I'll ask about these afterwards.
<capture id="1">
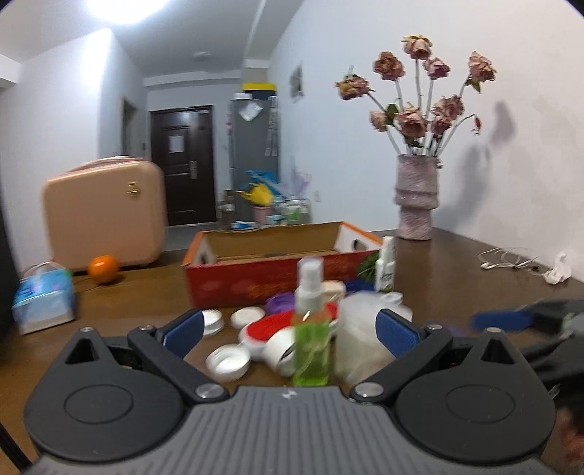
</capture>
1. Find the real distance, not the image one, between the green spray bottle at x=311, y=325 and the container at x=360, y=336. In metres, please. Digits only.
0.04
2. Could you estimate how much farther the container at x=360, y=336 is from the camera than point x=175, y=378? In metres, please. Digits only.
0.14
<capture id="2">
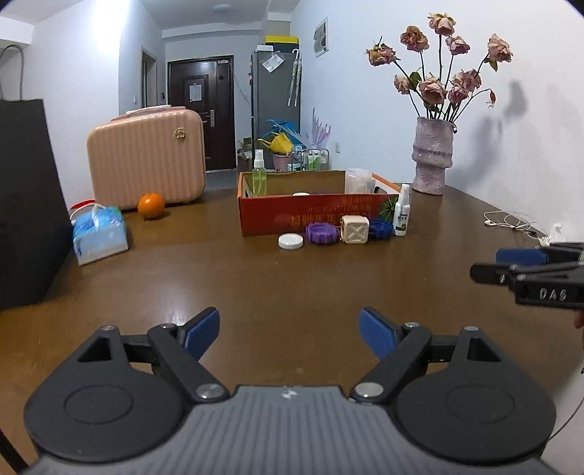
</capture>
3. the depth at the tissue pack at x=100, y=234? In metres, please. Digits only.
0.39
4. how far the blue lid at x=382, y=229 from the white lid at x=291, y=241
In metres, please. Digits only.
0.17
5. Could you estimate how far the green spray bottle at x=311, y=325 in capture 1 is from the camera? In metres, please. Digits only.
0.21
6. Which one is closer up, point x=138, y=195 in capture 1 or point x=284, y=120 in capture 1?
point x=138, y=195 in capture 1
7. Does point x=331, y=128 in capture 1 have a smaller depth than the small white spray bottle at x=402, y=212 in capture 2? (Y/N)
N
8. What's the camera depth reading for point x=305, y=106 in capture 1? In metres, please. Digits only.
2.11
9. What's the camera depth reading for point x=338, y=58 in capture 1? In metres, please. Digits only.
1.42
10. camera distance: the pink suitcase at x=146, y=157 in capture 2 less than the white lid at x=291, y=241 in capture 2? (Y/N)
N
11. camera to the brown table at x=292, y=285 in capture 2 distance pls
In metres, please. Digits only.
0.35
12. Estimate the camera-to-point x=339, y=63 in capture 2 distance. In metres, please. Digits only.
1.74
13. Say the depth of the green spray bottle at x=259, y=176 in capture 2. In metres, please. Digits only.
0.61
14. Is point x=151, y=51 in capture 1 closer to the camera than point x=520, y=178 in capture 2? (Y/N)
N
